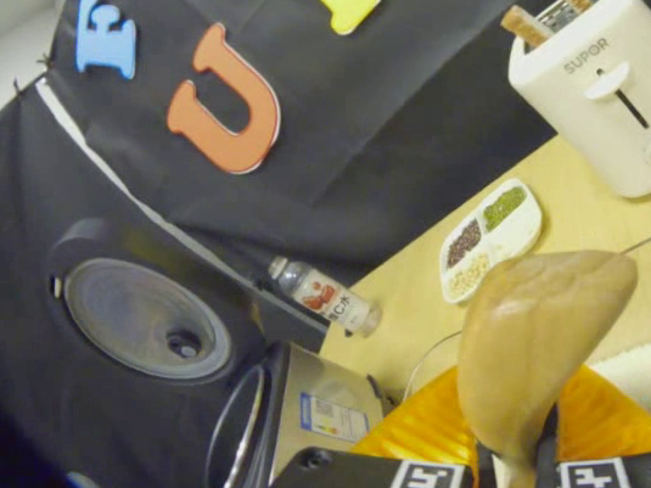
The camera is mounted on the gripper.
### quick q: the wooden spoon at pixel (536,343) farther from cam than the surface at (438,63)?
Nope

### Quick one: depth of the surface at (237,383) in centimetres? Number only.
48.1

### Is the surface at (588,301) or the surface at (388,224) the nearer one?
surface at (588,301)

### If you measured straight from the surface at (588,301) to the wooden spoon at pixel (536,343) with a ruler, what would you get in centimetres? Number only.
1.5

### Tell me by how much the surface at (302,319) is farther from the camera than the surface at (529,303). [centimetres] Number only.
102.4

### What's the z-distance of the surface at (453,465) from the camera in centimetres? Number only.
7.2

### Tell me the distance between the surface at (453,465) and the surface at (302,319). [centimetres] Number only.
104.0

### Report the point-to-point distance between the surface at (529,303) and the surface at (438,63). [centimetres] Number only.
59.6

